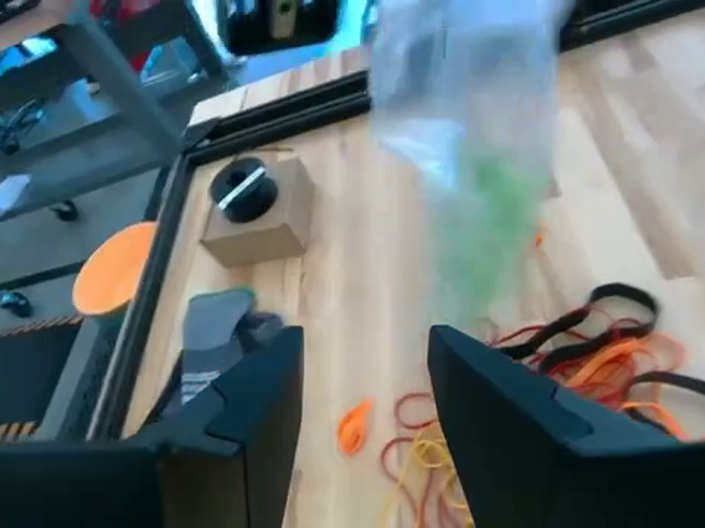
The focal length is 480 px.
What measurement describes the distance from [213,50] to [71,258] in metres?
1.207

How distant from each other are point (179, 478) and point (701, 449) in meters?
0.043

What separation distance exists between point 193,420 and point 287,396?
0.071 feet

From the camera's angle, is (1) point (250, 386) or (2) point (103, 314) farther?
(2) point (103, 314)

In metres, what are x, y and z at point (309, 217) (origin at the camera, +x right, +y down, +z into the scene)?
(-0.050, -0.053, 0.542)

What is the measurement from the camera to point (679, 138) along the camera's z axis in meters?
0.442

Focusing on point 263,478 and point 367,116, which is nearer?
point 263,478

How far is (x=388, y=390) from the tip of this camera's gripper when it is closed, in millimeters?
296

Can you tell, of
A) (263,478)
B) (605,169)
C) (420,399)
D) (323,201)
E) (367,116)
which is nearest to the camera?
(263,478)

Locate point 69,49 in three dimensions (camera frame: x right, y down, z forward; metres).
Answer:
(-0.673, -0.512, 1.092)

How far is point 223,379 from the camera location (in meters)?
0.074

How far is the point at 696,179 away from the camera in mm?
412

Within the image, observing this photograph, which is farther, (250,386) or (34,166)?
(34,166)

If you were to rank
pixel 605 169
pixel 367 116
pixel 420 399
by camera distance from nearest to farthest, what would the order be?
1. pixel 420 399
2. pixel 605 169
3. pixel 367 116

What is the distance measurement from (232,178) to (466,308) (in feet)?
0.898

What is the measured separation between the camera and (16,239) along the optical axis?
245.2 cm

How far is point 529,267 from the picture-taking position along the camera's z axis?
0.416 meters

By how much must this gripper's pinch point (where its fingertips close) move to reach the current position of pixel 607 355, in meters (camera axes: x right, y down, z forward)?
(0.174, 0.044, 0.231)

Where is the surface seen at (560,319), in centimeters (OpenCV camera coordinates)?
(15.9, 4.2, 37.2)

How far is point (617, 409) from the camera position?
0.325 metres

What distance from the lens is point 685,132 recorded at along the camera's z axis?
0.444 metres

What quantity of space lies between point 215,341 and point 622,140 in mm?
434

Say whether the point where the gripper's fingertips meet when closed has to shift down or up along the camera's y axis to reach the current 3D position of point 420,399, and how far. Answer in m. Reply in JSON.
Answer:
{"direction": "down", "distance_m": 0.087}

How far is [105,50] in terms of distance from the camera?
3.635 feet

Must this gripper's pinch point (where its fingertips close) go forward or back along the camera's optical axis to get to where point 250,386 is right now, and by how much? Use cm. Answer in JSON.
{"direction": "back", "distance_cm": 3.8}

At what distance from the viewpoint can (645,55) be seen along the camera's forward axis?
519mm

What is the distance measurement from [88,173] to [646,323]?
6.244 ft
